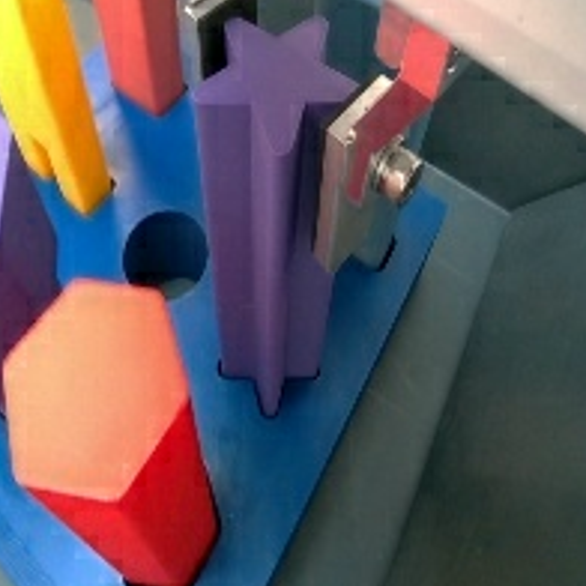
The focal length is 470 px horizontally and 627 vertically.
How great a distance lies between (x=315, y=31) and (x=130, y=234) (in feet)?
0.477

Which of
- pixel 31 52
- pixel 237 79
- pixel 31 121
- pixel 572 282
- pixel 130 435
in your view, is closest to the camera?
pixel 130 435

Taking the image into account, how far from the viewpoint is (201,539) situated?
0.161 meters

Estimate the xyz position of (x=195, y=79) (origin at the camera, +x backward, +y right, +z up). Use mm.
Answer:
(-133, -28, 47)

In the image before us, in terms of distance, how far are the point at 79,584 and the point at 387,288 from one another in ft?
0.545

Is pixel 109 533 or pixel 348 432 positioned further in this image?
pixel 348 432

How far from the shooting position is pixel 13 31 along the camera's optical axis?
0.172 meters

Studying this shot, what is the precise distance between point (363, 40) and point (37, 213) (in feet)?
0.419

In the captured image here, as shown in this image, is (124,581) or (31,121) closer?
(124,581)

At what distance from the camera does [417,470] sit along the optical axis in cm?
25.2

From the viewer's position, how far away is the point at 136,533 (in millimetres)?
106

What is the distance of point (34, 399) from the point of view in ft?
0.320

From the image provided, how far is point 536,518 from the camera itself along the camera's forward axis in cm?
19.6

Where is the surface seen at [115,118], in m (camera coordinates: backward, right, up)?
(-0.272, -0.108, 0.079)

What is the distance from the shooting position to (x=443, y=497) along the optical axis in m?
0.228

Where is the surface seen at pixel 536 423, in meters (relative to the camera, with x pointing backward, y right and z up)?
(-0.220, 0.110, -0.044)

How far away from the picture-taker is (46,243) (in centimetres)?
16.8

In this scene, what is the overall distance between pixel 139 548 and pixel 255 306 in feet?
0.237

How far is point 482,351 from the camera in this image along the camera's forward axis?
26.7cm

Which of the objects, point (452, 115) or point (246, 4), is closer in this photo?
point (246, 4)

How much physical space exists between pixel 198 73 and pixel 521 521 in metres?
0.181

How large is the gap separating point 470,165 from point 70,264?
0.259 m

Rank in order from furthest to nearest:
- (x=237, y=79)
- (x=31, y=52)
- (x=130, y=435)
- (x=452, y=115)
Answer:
(x=452, y=115) → (x=31, y=52) → (x=237, y=79) → (x=130, y=435)
